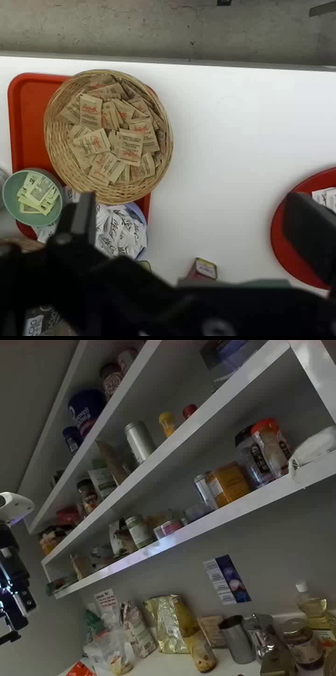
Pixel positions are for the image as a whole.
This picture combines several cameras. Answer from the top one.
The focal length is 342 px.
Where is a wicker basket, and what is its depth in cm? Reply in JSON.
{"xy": [168, 145], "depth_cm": 55.7}
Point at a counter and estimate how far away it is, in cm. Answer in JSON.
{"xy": [221, 116], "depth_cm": 60.2}
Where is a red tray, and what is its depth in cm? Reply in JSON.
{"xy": [25, 111], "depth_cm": 67.2}
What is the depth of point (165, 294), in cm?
8.4
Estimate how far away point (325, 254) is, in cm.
13.0
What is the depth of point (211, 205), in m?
0.667
